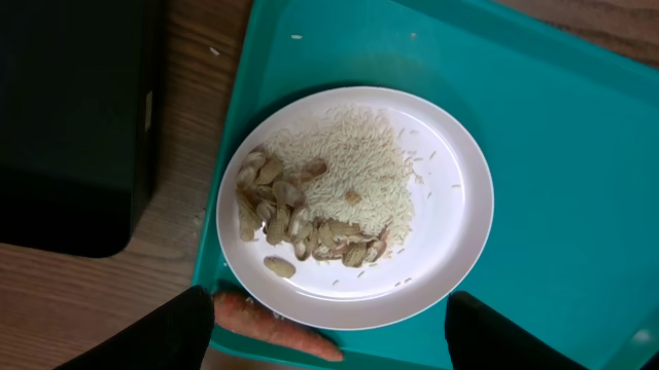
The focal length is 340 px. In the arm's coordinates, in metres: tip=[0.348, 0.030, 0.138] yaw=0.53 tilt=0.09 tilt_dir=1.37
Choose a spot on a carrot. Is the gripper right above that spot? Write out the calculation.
Carrot: pixel (278, 328)
Spot straight below the gripper: (317, 160)
Gap right in the image ~ -0.031 m
Gap up in the image ~ -0.142 m
Image right, in the arm's axes = (cos(yaw), sin(yaw)) = (cos(0.53), sin(0.53)) = (0.863, 0.506)
Image up, in the arm's axes = (-sin(yaw), cos(yaw)) = (-0.506, 0.863)
Move = gap right * image right + gap up * image up = -0.031 * (0.863, 0.506) + (-0.142) * (-0.506, 0.863) = (0.045, -0.138) m
Target = tip + move = (0.348, 0.030) + (0.045, -0.138) = (0.393, -0.108) m
Distance to move = sqrt(0.045**2 + (-0.138)**2) = 0.145 m
Lined up (within 0.02 m)? 0.145 >= 0.02, so no
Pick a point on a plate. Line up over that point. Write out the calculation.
Plate: pixel (452, 206)
Spot straight below the gripper: (317, 160)
Gap right in the image ~ 0.098 m
Gap up in the image ~ -0.037 m
Image right, in the arm's axes = (cos(yaw), sin(yaw)) = (cos(0.53), sin(0.53)) = (0.863, 0.506)
Image up, in the arm's axes = (-sin(yaw), cos(yaw)) = (-0.506, 0.863)
Move = gap right * image right + gap up * image up = 0.098 * (0.863, 0.506) + (-0.037) * (-0.506, 0.863) = (0.103, 0.018) m
Target = tip + move = (0.348, 0.030) + (0.103, 0.018) = (0.451, 0.048) m
Distance to move = sqrt(0.103**2 + 0.018**2) = 0.105 m
Lined up already (within 0.02 m)? 0.105 >= 0.02, so no
